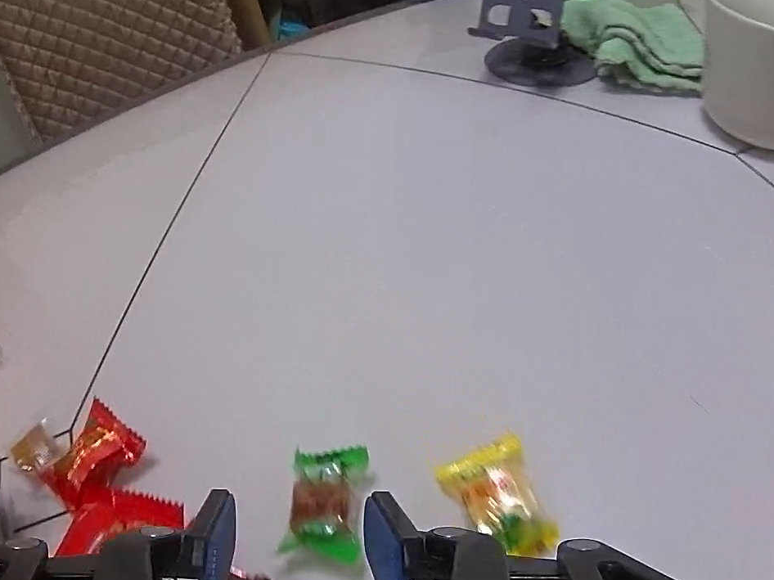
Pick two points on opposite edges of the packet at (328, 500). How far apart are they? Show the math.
Physical size: about 3.8 cm
Edges: (319, 554), (337, 450)
Size in the image = sqrt((337 - 319)^2 + (554 - 450)^2) = 106 px
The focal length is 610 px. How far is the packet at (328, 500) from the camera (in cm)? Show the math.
Distance = focal length * physical size / size in the image = 610 * 3.8 / 106 = 21.9 cm
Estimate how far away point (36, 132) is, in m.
1.02
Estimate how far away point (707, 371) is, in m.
0.21
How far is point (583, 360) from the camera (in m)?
0.23
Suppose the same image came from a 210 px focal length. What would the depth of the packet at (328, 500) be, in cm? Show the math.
Distance = focal length * physical size / size in the image = 210 * 3.8 / 106 = 7.5 cm
